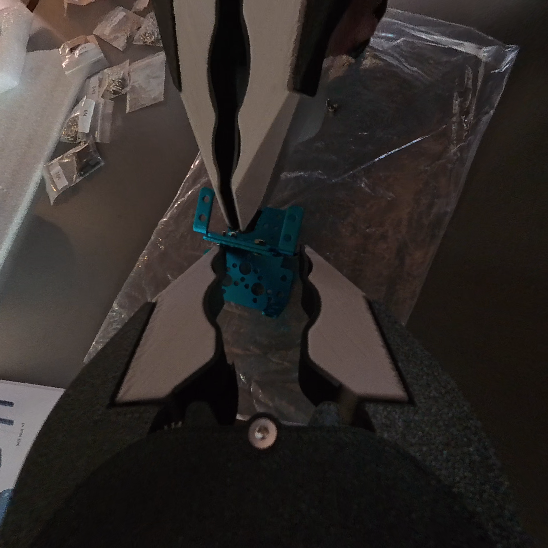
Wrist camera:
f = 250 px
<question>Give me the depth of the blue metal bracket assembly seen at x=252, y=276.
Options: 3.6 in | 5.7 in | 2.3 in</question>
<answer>5.7 in</answer>
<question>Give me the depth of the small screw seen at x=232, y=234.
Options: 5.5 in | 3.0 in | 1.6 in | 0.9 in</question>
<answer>5.5 in</answer>
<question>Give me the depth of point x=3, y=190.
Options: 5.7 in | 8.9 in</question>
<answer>8.9 in</answer>
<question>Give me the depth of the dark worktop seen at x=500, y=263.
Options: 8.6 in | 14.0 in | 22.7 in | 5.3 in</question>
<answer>5.3 in</answer>
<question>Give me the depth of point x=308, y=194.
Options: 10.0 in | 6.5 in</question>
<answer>6.5 in</answer>
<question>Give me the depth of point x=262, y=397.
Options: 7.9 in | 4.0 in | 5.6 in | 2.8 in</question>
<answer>5.6 in</answer>
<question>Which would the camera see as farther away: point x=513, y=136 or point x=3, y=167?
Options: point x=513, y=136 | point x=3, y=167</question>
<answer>point x=3, y=167</answer>
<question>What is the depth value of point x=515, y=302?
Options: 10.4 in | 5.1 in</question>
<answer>5.1 in</answer>
